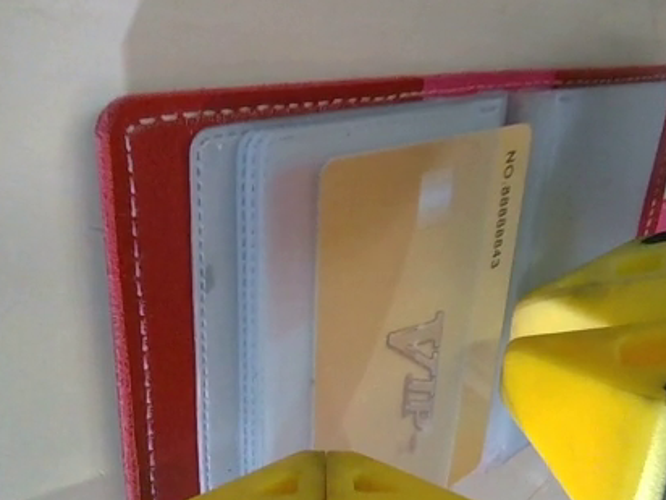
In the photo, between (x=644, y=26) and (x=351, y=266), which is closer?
(x=351, y=266)

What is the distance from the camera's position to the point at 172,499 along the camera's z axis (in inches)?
4.04

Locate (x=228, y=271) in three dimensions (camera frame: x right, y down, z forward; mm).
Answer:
(-15, 3, 93)

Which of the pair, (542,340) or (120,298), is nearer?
(120,298)

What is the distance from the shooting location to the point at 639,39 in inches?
6.45

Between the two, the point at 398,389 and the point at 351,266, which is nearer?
the point at 351,266

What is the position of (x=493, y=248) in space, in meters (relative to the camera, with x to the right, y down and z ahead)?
(0.033, 0.000, 0.132)

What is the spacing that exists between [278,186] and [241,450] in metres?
0.046

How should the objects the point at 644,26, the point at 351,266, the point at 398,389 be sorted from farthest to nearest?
the point at 644,26 → the point at 398,389 → the point at 351,266

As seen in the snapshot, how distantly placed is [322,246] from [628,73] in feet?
0.332

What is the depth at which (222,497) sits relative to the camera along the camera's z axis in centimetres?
7.6

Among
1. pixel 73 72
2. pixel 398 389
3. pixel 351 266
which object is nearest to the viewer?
pixel 73 72

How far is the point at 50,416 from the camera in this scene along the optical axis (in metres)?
0.091

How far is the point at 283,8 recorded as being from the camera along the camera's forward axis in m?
0.094

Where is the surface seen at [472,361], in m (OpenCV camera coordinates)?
(0.031, 0.025, 0.143)

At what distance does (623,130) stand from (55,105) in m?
0.132

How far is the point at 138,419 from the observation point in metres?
0.094

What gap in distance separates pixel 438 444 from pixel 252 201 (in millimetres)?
82

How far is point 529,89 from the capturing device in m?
0.132

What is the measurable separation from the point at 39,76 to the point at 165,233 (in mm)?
25

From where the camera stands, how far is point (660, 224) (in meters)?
0.199

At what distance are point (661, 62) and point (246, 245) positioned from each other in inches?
5.56

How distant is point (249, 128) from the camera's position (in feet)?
0.293
